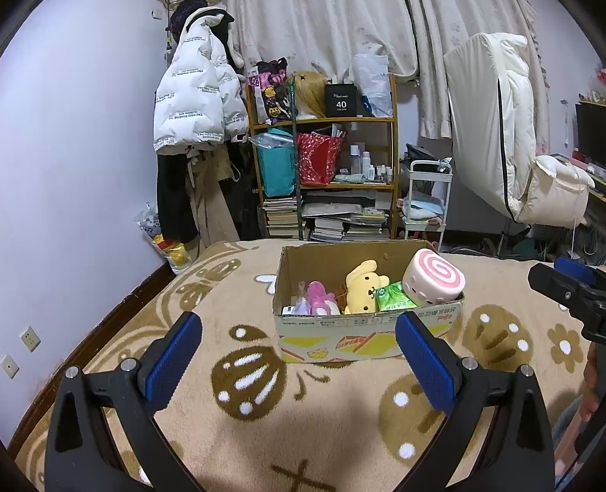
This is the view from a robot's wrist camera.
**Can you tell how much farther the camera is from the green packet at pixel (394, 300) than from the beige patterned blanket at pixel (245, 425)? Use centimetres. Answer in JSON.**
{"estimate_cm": 7.1}

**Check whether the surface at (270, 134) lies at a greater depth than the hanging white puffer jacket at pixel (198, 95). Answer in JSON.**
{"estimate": true}

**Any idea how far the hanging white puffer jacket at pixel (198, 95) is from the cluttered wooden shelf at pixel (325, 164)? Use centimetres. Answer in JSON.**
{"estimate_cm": 64.6}

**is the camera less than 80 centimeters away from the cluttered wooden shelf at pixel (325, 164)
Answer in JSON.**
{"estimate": false}

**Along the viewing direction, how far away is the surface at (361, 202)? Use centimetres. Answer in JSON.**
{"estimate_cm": 118.6}

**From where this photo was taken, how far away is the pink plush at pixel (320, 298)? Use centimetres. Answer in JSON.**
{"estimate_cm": 34.9}

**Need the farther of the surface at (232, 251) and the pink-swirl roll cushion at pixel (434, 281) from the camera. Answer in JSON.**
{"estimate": "surface at (232, 251)"}

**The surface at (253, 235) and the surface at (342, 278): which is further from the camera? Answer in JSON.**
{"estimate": "surface at (253, 235)"}

